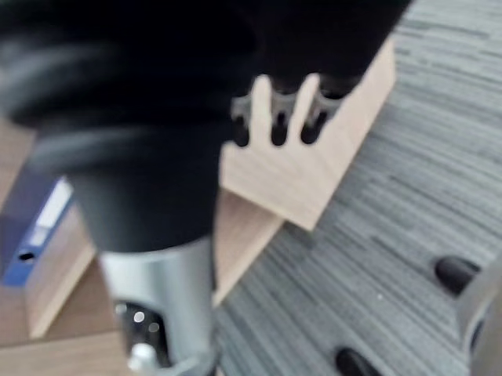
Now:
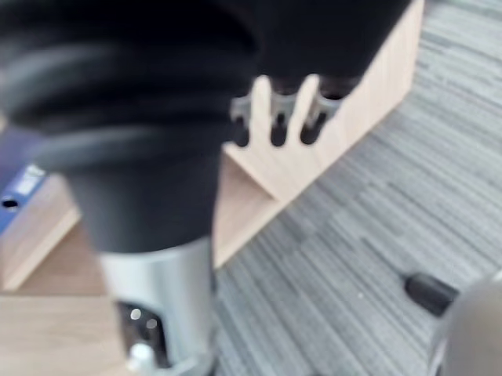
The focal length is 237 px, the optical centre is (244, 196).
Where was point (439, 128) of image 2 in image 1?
[432, 113]
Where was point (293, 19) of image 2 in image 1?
on the gripper
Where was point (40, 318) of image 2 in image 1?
[66, 361]
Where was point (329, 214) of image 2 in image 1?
[334, 216]
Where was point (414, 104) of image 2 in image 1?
[403, 93]
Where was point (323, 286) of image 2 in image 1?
[340, 291]
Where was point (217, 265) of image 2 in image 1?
[233, 282]
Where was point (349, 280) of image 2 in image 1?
[365, 281]
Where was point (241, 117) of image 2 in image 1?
on the gripper
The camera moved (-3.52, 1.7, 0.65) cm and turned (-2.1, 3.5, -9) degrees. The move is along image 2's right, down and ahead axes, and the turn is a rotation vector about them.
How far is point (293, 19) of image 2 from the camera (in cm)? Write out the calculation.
Same point in image 1: it moves with the camera, so can't triangulate
Depth by eye ~ 6.3 cm
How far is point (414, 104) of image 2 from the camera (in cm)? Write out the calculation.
Same point in image 1: (403, 93)
Lens distortion: small
Corrected for the turn = (403, 93) rotated by (2.1, -3.5, 9) degrees = (399, 111)
Disparity in x = 399 - 414 = -15 px
Pixels from centre = 399 - 244 = 155 px
Depth = (focal length * move right - pixels from centre * move ahead) / disparity = (237 * (-3.52) - 155 * 0.65) / (-15) = (-834.24 - 100.75) / (-15) = -934.99 / (-15) = 62.3 cm
